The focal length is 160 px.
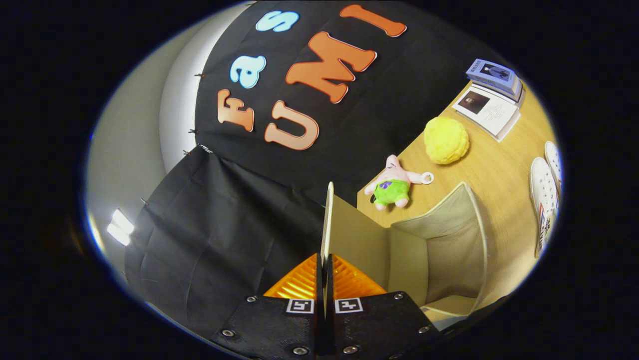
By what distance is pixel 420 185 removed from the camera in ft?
1.686

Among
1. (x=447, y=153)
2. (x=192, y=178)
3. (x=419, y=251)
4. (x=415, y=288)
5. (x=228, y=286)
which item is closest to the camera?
(x=415, y=288)

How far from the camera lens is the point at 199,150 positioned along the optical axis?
0.972 metres

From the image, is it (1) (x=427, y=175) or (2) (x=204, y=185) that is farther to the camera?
(2) (x=204, y=185)

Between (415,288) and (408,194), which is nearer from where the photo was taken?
(415,288)

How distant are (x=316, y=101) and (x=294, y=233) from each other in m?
0.835

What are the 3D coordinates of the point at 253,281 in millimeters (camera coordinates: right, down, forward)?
(-354, 543, 634)

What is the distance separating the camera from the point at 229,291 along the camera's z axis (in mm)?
532

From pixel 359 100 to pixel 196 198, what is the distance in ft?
3.554

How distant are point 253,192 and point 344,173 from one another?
1.960 ft

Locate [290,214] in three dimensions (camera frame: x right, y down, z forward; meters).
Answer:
(-0.213, 0.200, 1.006)

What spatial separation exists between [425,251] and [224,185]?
107.8 cm

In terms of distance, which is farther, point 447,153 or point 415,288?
point 447,153

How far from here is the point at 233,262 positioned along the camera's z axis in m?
0.656

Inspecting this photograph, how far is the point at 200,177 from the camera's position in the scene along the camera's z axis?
0.865m

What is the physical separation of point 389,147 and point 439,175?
0.393 meters

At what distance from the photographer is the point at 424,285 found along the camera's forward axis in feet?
0.825

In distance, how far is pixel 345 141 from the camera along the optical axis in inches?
32.32

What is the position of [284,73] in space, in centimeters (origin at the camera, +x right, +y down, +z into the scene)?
(-18.6, -61.5, 57.9)

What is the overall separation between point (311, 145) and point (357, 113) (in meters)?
0.321

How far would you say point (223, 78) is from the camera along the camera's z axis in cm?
60.6

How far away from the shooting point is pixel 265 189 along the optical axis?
101.5 cm

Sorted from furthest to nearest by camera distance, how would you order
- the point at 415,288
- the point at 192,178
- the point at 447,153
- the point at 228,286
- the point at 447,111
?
the point at 192,178, the point at 228,286, the point at 447,111, the point at 447,153, the point at 415,288
